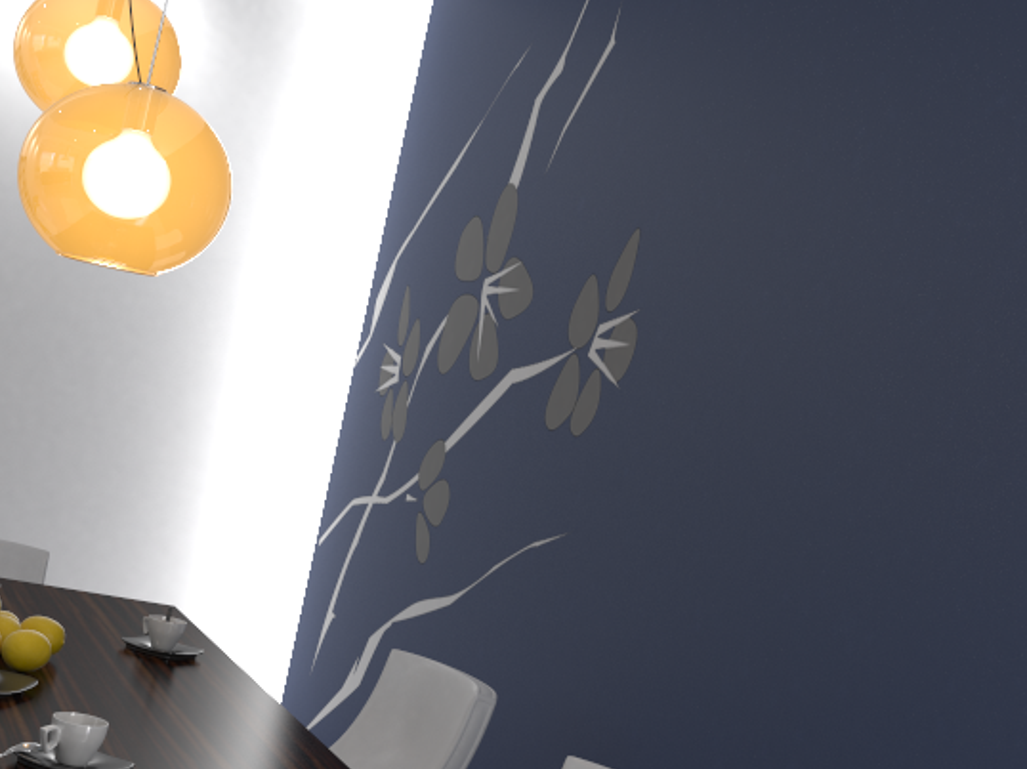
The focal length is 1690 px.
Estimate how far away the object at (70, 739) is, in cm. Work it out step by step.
Opposite edges: (40, 731), (107, 731)
Actual span ~ 9.7 cm
Span in pixels = 107 - 40 = 67 px
Distance from the camera = focal length * actual span / span in pixels = 1690 * 9.7 / 67 = 244.7 cm
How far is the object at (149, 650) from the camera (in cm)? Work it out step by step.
Opposite edges: (122, 638), (199, 657)
Actual span ~ 17.0 cm
Span in pixels = sqrt((199 - 122)**2 + (657 - 638)**2) = 79 px
Distance from the camera = focal length * actual span / span in pixels = 1690 * 17.0 / 79 = 363.7 cm
